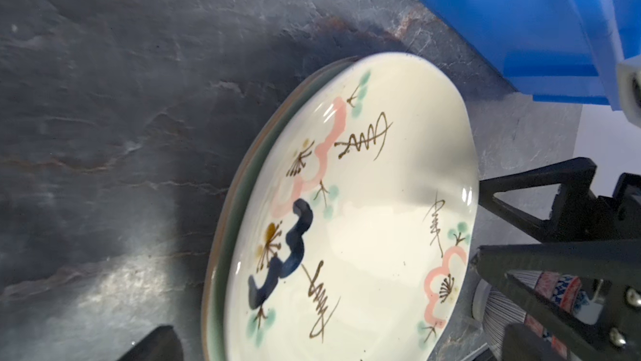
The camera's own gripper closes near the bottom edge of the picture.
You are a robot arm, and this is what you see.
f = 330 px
Please say whether the pale green plate at pixel x=218, y=300 lies to the right of the robot's hand.

No

Is the pale green plate at pixel x=218, y=300 still farther away than 5cm along the line the tool tip is pointing?

No

